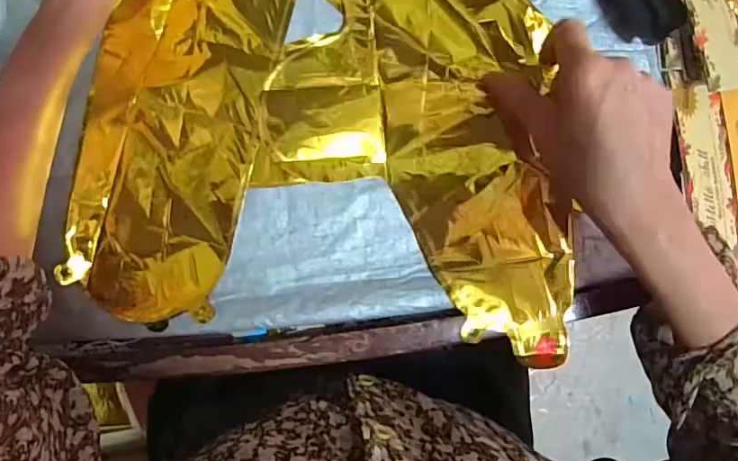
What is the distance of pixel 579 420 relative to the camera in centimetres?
121.6

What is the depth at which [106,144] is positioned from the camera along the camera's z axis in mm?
353

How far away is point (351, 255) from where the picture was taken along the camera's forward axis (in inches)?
14.86

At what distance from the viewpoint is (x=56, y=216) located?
0.347 meters

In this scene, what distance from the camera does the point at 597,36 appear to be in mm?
386

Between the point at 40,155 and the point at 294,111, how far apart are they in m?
0.171

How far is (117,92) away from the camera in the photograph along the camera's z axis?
1.155 feet

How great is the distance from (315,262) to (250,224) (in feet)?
0.166

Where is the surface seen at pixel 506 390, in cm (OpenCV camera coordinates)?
(15.1, 17.4, 57.6)

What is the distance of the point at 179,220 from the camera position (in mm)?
361

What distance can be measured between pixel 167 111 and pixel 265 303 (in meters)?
0.148

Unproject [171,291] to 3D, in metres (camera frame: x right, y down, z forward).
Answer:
(-0.132, 0.041, 0.356)

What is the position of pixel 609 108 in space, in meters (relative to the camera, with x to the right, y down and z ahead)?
(0.132, -0.065, 0.277)

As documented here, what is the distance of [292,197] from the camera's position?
372 millimetres

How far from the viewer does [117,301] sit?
35.5 cm
